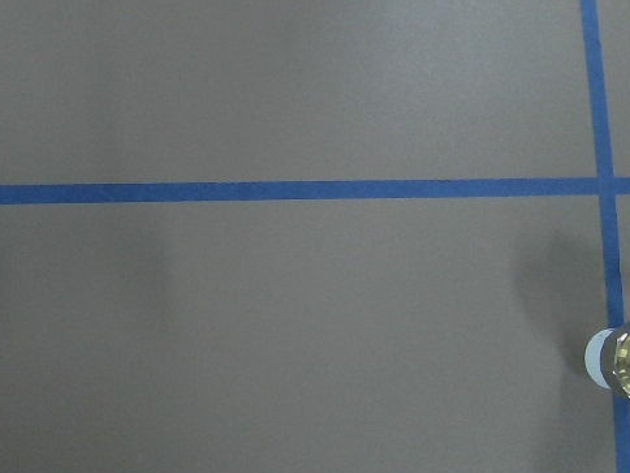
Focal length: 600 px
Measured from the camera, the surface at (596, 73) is 36 cm away.
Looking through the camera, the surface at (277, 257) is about 32 cm away.
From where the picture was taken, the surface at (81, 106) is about 32 cm away.
